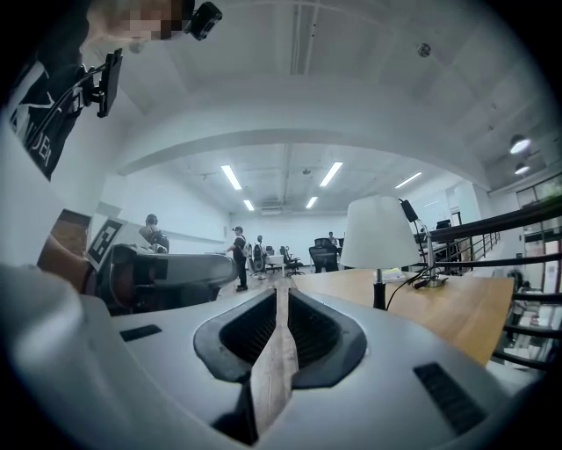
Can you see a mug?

no

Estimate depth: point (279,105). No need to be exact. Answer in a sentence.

From where the picture was taken, point (279,105) is about 1.21 meters away.

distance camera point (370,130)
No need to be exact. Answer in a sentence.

Along the camera's viewing axis, point (370,130) is 1.20 meters out.

